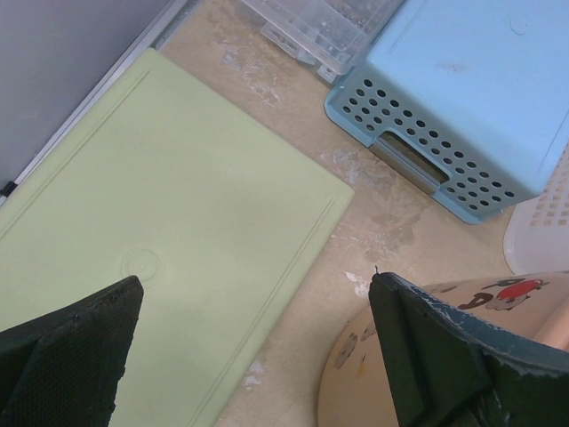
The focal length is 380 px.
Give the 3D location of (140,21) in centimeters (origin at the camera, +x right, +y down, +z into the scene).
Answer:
(-15.1, -20.1, 39.9)

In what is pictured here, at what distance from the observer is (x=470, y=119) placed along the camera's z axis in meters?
0.324

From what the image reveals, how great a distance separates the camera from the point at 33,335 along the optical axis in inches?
3.36

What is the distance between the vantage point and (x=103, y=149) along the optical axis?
10.05 inches

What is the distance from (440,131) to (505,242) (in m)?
0.158

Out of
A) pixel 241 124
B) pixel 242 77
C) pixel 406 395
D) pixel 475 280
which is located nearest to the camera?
pixel 406 395

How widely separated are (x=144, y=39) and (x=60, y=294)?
0.882 ft

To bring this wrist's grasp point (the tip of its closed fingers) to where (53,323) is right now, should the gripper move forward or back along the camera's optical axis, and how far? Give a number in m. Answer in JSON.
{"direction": "back", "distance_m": 0.055}

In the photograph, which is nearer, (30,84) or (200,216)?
(200,216)

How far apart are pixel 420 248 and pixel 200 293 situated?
232mm

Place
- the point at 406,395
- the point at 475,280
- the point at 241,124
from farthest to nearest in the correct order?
the point at 241,124
the point at 475,280
the point at 406,395

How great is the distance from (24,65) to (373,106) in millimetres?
294

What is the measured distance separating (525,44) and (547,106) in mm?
62

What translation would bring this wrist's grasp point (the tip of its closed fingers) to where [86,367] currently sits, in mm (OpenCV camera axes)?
(-45, 15, -46)

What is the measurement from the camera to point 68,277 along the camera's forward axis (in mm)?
236

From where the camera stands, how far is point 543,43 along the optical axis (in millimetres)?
356

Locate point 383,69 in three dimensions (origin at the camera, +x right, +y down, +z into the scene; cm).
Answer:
(8.2, -11.9, 31.7)

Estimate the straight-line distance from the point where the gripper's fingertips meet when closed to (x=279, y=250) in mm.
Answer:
123

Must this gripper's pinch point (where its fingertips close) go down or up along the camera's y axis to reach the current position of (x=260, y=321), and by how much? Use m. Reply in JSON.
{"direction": "down", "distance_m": 0.047}

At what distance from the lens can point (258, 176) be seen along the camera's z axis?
27.7cm

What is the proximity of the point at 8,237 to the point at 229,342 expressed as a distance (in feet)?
0.500

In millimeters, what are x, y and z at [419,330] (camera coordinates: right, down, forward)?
(38, 33, 106)

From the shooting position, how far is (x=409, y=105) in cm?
32.7

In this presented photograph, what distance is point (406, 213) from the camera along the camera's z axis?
387 mm

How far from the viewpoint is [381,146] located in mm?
381

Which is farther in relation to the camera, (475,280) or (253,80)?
(253,80)

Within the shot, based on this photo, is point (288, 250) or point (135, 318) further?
point (288, 250)
